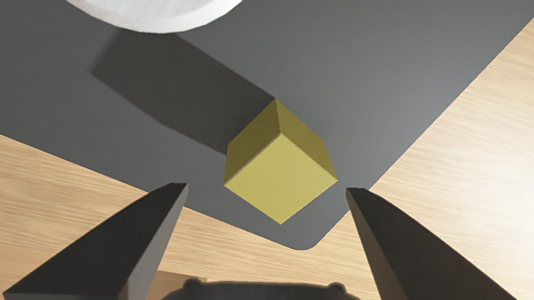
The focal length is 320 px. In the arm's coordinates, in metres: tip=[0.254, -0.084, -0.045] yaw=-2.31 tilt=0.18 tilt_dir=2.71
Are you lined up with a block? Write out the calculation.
Block: pixel (278, 163)
Going straight down, the gripper lands at: (265, 155)
Error right in the picture ≈ 0.007 m
Error up in the picture ≈ -0.006 m
Picture right, in the arm's axes = (cos(yaw), sin(yaw)) = (cos(-2.31), sin(-2.31)) = (-0.674, -0.739)
Picture up, in the arm's axes = (-sin(yaw), cos(yaw)) = (0.739, -0.674)
Move = error right × picture right + error up × picture up = 0.007 × (-0.674, -0.739) + (-0.006) × (0.739, -0.674) = (-0.009, -0.001) m
Goal = tip + move = (0.254, -0.084) + (-0.009, -0.001) = (0.245, -0.085) m
Length of the move = √((-0.009)² + (-0.001)²) = 0.009 m
Lined up (within 0.02 m)? 0.009 < 0.02, so yes
